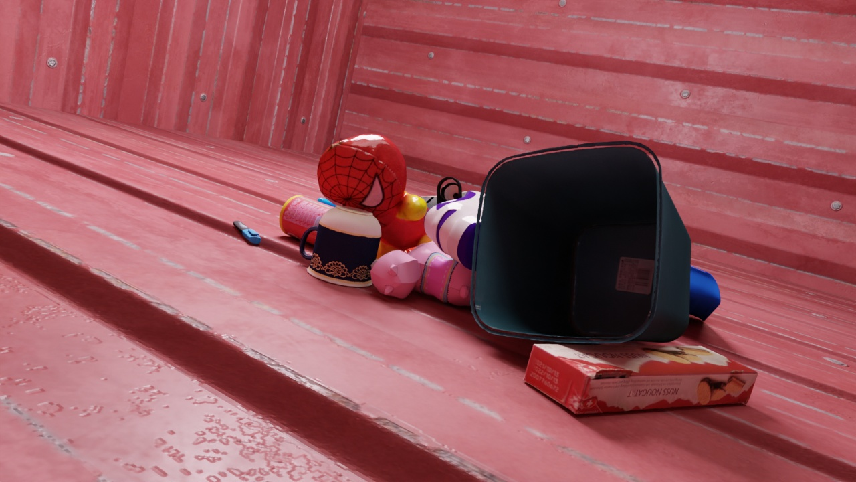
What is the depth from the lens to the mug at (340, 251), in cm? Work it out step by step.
Edges: (340, 205), (340, 285)
Real size parallel to the image plane ≈ 10.4 cm
Apparent size = 285 - 205 = 80 px
Focal length ≈ 610 px
Depth = focal length · real size / apparent size = 610 · 10.4 / 80 = 79.3 cm
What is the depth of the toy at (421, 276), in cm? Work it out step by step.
Edges: (372, 265), (471, 278)
Real size parallel to the image plane ≈ 12.7 cm
Apparent size = √((471 - 372)² + (278 - 265)²) = 100 px
Depth = focal length · real size / apparent size = 610 · 12.7 / 100 = 77.5 cm
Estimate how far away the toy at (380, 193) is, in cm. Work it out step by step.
Edges: (347, 138), (403, 250)
Real size parallel to the image plane ≈ 17.4 cm
Apparent size = √((403 - 347)² + (250 - 138)²) = 125 px
Depth = focal length · real size / apparent size = 610 · 17.4 / 125 = 84.9 cm
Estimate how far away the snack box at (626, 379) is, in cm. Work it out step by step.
Edges: (524, 380), (758, 376)
Real size parallel to the image plane ≈ 23.3 cm
Apparent size = √((758 - 524)² + (380 - 376)²) = 234 px
Depth = focal length · real size / apparent size = 610 · 23.3 / 234 = 60.7 cm
